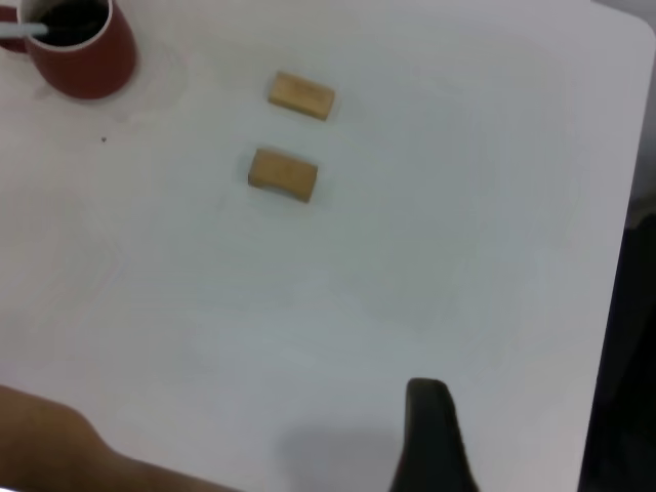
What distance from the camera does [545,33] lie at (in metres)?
0.681

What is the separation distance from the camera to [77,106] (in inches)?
23.81

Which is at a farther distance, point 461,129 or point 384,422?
point 461,129

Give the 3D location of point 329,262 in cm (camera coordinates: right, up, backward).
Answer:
(0.7, -1.1, -59.4)

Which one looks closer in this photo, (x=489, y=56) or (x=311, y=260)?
(x=311, y=260)

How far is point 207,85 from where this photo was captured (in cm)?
62.4

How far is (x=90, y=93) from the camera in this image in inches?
23.31

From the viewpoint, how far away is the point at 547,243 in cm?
62.2

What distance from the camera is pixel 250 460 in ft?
1.780

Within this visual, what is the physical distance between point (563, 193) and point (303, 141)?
26.8 cm

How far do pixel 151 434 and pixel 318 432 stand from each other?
14.4cm

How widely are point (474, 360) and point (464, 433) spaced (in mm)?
66

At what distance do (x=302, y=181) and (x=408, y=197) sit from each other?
11.1cm

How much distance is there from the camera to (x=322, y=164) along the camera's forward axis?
61.8cm

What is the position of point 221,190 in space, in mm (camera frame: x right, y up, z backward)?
(-97, 59, -600)

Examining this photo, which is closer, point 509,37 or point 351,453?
point 351,453

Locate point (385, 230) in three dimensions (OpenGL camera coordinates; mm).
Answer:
(62, 21, -608)

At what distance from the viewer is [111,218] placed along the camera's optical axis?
58.2cm

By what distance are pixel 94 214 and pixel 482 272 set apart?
371 mm

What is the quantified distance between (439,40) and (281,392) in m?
0.399

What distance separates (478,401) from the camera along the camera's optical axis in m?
0.576
